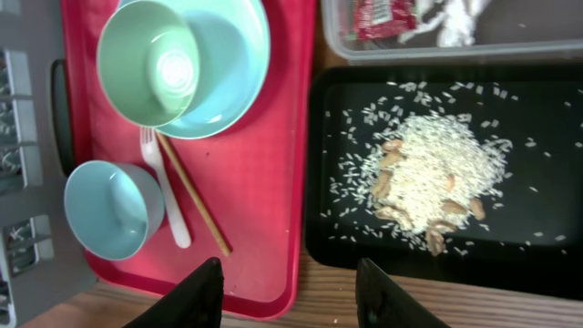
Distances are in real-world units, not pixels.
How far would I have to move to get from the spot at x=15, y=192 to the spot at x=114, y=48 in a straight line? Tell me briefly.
7.7 inches

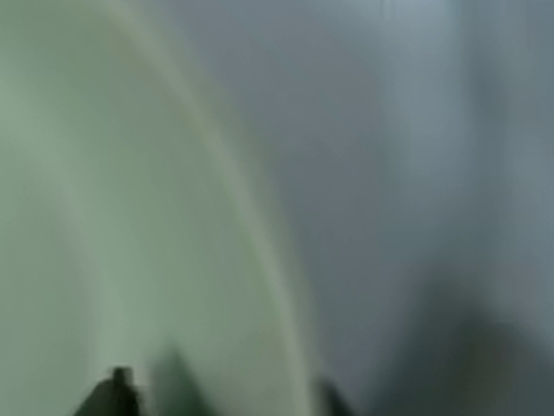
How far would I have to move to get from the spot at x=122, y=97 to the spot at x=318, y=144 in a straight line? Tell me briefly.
1.2 inches

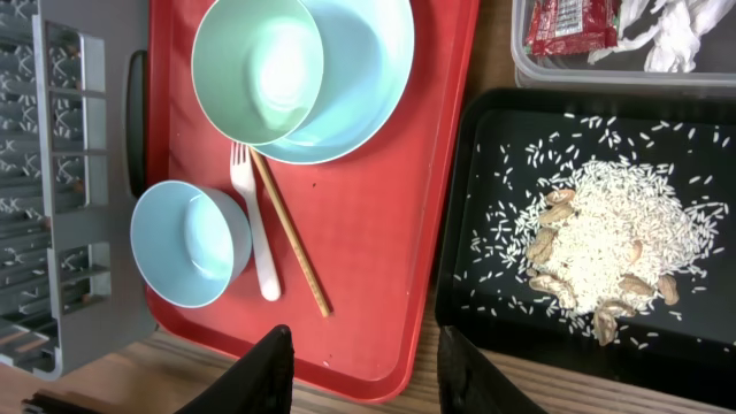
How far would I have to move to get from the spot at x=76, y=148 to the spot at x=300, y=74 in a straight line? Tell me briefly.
8.2 inches

